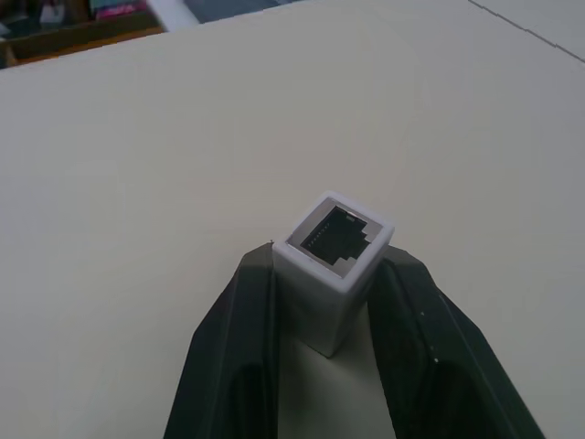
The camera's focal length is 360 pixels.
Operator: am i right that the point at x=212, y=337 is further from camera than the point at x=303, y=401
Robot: Nope
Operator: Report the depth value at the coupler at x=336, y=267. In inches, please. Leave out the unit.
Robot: 2.9
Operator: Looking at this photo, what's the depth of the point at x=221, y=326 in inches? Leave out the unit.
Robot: 2.6
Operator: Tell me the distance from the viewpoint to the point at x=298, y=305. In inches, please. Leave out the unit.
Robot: 3.3
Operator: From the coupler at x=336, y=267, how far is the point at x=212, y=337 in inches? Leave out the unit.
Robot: 1.1
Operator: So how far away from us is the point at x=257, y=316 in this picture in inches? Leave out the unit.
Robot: 2.6
